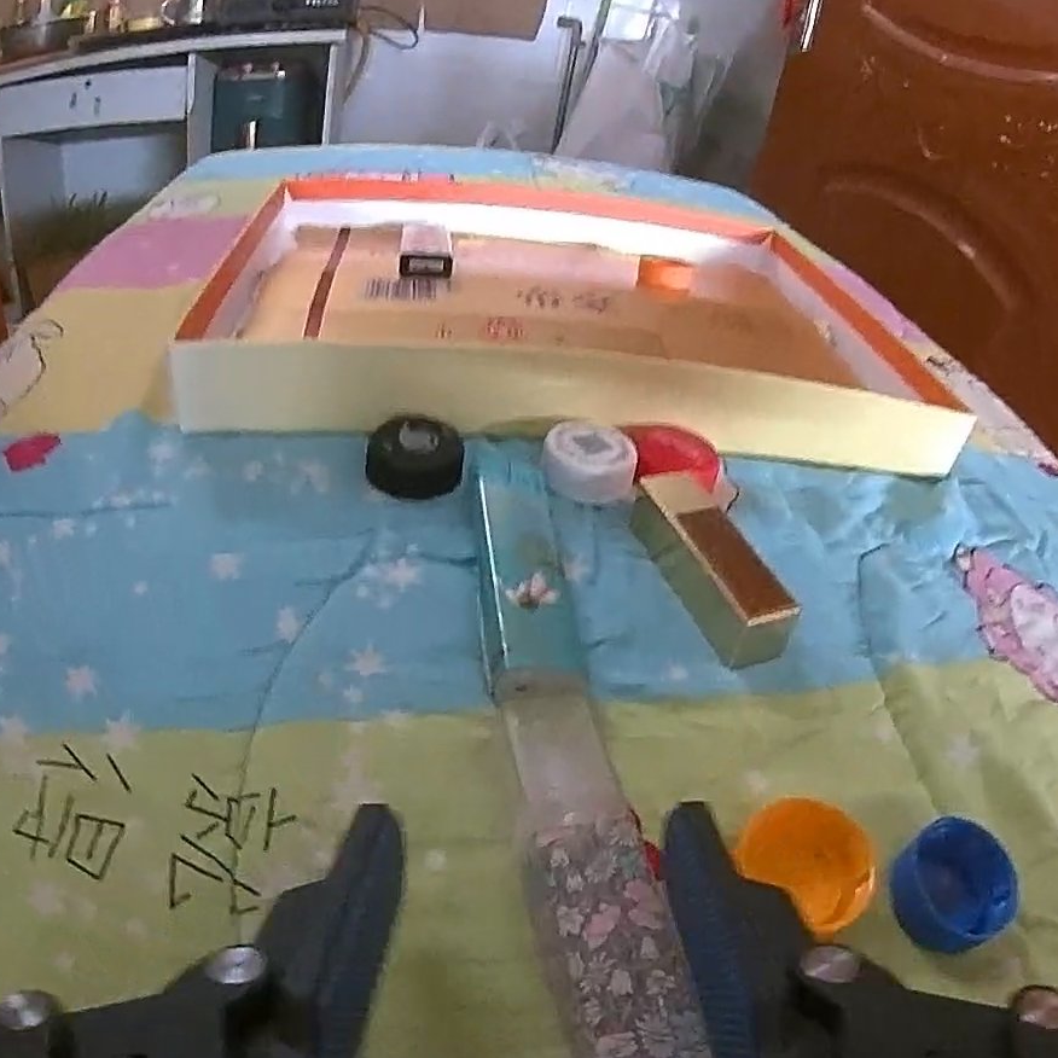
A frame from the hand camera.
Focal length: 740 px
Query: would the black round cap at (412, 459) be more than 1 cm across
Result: Yes
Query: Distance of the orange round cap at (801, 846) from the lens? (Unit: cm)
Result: 14.5 cm
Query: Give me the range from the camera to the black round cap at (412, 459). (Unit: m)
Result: 0.210 m
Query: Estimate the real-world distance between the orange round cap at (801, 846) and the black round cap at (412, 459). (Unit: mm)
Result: 147 mm
